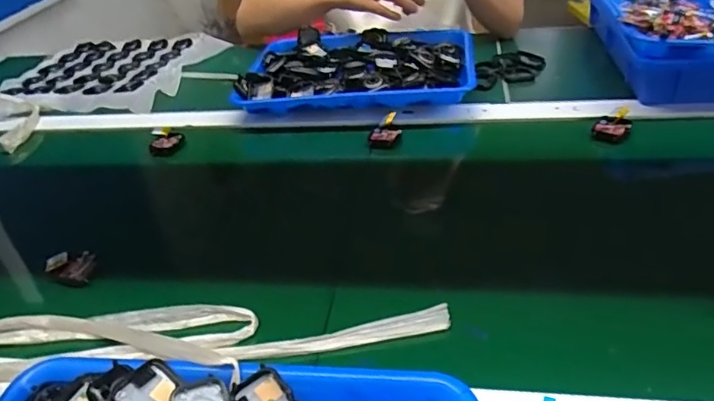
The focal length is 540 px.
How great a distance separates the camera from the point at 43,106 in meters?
0.824

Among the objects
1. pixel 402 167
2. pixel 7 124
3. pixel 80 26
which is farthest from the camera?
pixel 80 26

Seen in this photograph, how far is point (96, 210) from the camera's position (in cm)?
106.2

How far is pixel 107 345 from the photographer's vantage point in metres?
0.432

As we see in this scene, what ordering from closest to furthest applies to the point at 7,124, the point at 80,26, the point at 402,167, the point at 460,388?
the point at 460,388, the point at 7,124, the point at 402,167, the point at 80,26

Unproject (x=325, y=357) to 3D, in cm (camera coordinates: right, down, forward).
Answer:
(-2.4, 12.2, 42.0)

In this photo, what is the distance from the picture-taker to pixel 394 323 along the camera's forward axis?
0.425 meters

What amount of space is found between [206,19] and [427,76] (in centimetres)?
208.2

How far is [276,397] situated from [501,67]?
0.597m

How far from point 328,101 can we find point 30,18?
1.500m

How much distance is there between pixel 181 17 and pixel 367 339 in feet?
7.542

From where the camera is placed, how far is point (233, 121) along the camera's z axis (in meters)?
0.765

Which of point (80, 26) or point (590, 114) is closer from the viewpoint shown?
point (590, 114)

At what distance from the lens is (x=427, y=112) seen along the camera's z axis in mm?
709

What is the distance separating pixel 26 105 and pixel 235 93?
0.345 meters

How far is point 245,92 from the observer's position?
2.438 feet

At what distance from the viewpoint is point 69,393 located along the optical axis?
37.7cm

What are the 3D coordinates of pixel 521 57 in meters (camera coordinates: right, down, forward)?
(0.242, -0.211, 0.798)

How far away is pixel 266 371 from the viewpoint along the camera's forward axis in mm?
368

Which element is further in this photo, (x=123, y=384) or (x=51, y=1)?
(x=51, y=1)

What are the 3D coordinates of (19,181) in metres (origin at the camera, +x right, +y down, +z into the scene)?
(-0.575, -0.033, 0.923)

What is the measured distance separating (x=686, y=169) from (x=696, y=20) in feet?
0.581

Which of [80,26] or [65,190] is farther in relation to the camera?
[80,26]
